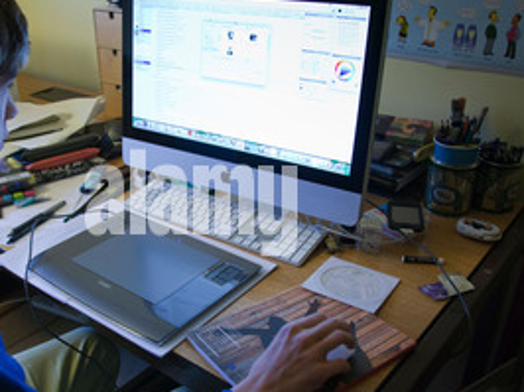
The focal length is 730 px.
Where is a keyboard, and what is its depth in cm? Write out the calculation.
Position in the image: (227, 219)
Edge pixels: (132, 194), (316, 247)
Apparent size = √((316 − 132)² + (247 − 194)²) = 191 px
Actual size ≈ 35.7 cm
Depth = focal length × actual size / apparent size = 730 × 35.7 / 191 = 136.4 cm
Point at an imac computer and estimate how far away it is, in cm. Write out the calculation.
Position in the image: (255, 89)
Edge pixels: (125, 46), (373, 127)
Apparent size = √((373 − 125)² + (127 − 46)²) = 261 px
Actual size ≈ 44.8 cm
Depth = focal length × actual size / apparent size = 730 × 44.8 / 261 = 125.3 cm
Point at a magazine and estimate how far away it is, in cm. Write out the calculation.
Position in the image: (282, 310)
Edge pixels: (188, 337), (414, 345)
Apparent size = √((414 − 188)² + (345 − 337)²) = 226 px
Actual size ≈ 33.3 cm
Depth = focal length × actual size / apparent size = 730 × 33.3 / 226 = 107.6 cm
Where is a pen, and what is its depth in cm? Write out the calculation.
Position in the image: (34, 223)
Edge pixels: (6, 241), (64, 201)
Apparent size = √((64 − 6)² + (241 − 201)²) = 70 px
Actual size ≈ 13.0 cm
Depth = focal length × actual size / apparent size = 730 × 13.0 / 70 = 135.6 cm
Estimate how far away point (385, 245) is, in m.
1.305
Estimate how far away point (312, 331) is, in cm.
101.6
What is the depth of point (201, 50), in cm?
130.3
